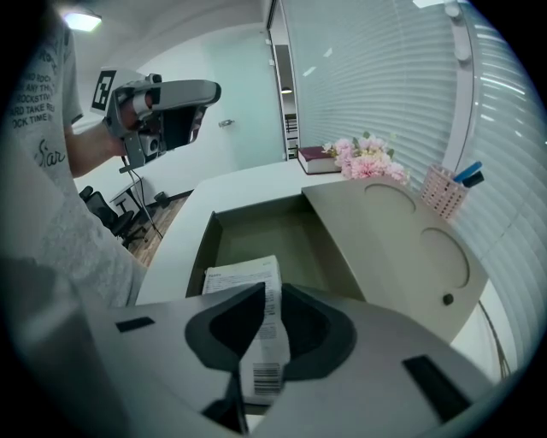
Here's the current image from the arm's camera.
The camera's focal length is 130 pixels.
Does the gap between the lens and the spot at pixel (179, 155) exceed 110 cm? Format: JSON
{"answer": true}
Report the depth value at the spot at pixel (320, 261). Measure in centimeters. Format: JSON
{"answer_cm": 14.9}
Tell me the distance between the camera and the spot at pixel (191, 221). Measure in centimeters. Format: JSON
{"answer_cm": 26.2}
How far do you reckon the spot at pixel (191, 221) is from the open olive box @ (276, 237), in centimeters? Format: JSON
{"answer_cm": 20.6}
Work out whether the white box @ (246, 280) or the open olive box @ (276, 237) is the more distant one. Format: JSON
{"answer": "open olive box"}
Measure how much further back the spot at pixel (260, 203) is relative to the spot at pixel (243, 260). Measure in centimeters. Format: JSON
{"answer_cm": 2.8}
Give me the depth of the spot at pixel (326, 280). Measure in centimeters. Format: JSON
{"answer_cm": 13.3}
Say the depth of the spot at pixel (376, 116). Measure in centimeters. Format: JSON
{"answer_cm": 28.4}
